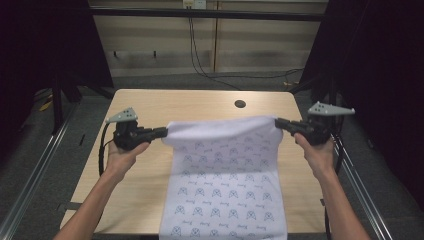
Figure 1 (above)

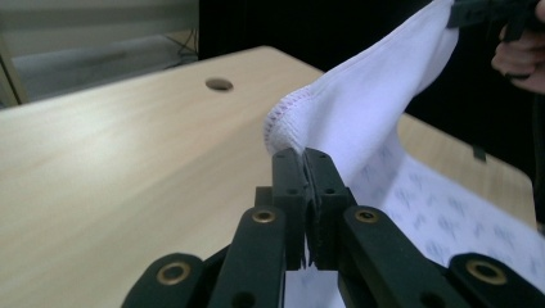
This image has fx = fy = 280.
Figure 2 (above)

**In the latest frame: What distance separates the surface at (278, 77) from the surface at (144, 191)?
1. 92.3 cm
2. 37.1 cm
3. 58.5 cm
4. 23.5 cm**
2. 37.1 cm

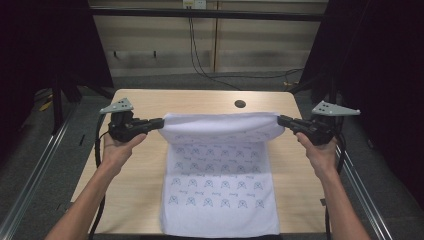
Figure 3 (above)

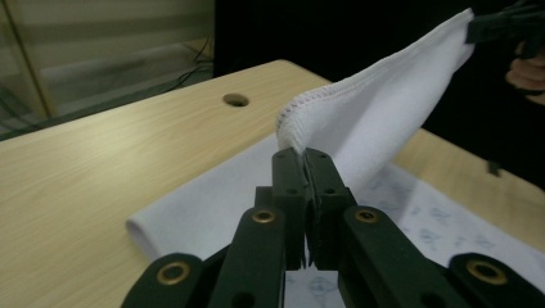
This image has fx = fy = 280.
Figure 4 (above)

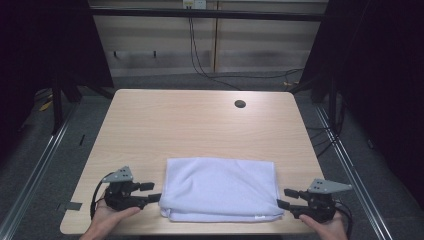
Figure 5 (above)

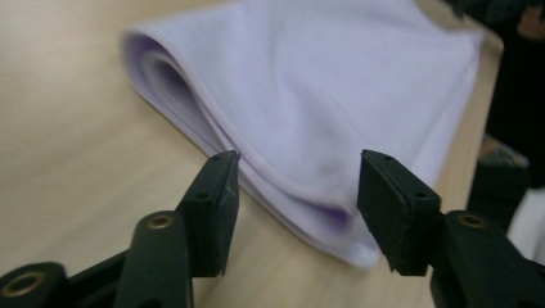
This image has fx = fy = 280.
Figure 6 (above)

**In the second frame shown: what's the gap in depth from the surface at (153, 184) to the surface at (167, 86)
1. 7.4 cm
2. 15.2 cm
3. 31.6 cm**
2. 15.2 cm

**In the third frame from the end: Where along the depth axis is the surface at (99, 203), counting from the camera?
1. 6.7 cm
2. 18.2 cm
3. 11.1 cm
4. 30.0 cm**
4. 30.0 cm

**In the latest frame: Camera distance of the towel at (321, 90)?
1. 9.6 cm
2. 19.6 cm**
2. 19.6 cm

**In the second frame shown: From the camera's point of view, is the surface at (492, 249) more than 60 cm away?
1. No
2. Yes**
1. No

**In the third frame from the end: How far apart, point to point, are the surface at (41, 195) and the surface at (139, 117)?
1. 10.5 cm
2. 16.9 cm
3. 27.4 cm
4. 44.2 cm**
2. 16.9 cm

